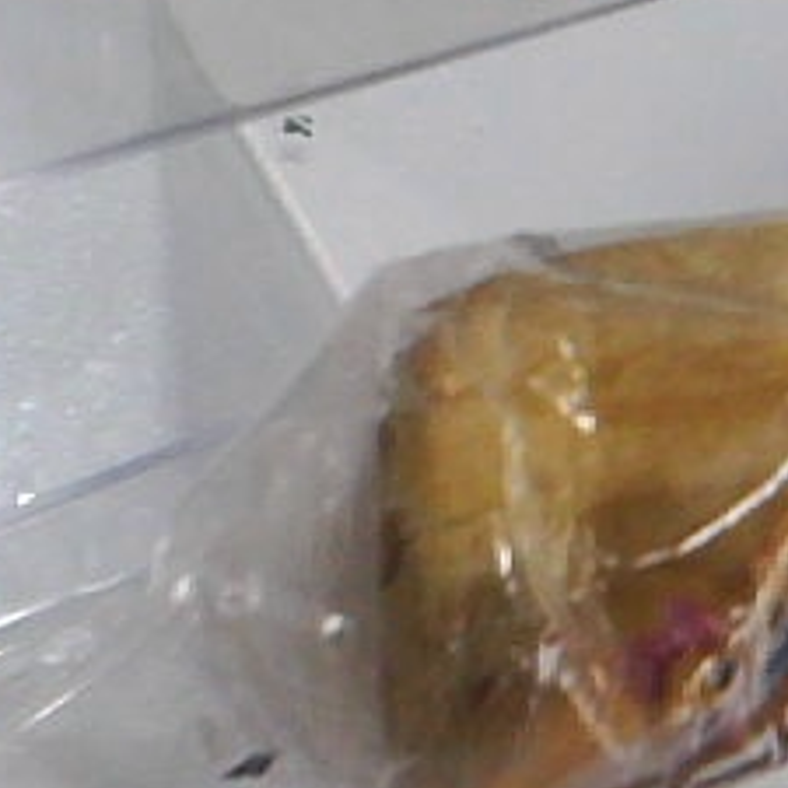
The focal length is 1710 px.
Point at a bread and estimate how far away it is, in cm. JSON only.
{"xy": [660, 443], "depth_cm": 16.4}
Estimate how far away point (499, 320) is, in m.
0.171
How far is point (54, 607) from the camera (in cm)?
33.0
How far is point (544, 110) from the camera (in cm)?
43.2
